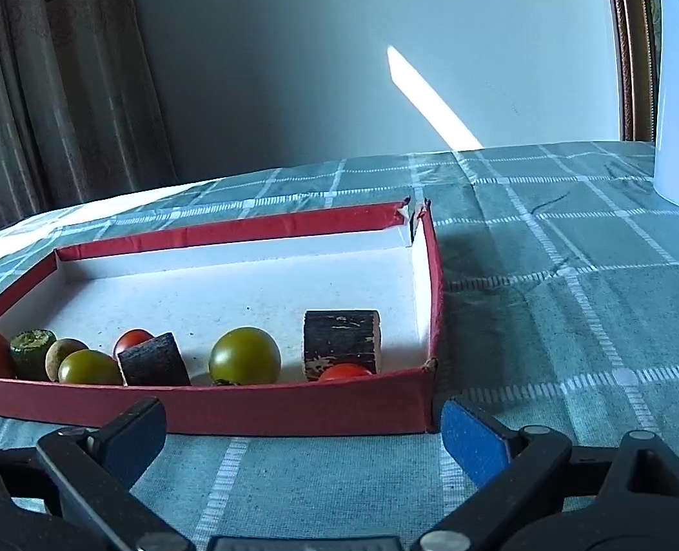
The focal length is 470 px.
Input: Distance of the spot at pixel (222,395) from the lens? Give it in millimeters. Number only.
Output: 182
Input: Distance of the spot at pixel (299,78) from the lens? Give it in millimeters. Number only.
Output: 1108
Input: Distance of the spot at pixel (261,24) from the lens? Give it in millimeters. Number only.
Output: 1071
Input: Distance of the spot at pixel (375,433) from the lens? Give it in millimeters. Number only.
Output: 187
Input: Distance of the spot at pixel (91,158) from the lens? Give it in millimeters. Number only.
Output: 1080
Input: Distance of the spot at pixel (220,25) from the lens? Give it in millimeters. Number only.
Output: 1102
